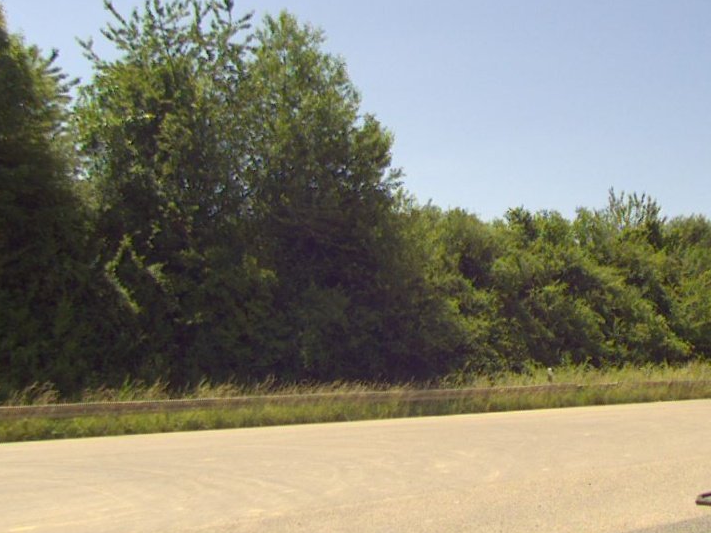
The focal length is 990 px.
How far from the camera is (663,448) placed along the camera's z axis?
1454 centimetres

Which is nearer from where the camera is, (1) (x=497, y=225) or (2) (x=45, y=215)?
(2) (x=45, y=215)

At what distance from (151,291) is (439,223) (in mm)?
14352

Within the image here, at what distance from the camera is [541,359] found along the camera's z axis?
131 feet

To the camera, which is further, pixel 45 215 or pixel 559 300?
pixel 559 300

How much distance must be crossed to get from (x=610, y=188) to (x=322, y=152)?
103ft

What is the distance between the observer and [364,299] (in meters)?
35.7

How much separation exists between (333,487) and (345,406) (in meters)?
17.3

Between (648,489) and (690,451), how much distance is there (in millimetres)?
4163

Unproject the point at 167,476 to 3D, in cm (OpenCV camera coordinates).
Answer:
(-249, 271, 1328)

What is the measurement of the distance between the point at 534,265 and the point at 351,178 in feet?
34.1

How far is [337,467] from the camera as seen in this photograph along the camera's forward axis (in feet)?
44.8

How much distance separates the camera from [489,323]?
3696 centimetres

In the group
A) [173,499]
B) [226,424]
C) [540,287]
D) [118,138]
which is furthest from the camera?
[540,287]

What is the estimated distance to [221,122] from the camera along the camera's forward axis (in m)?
34.0

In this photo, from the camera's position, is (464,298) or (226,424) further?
(464,298)

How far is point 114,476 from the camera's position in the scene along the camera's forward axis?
536 inches

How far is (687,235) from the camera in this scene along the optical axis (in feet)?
175

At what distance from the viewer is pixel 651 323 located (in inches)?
1761

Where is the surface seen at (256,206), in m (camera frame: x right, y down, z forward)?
(-3.41, -1.99, 35.11)

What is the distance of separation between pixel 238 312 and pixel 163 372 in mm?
3114

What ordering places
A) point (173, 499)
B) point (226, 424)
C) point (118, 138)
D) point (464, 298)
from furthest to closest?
point (464, 298) → point (118, 138) → point (226, 424) → point (173, 499)

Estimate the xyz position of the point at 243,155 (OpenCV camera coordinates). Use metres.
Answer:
(-3.97, -3.82, 36.36)
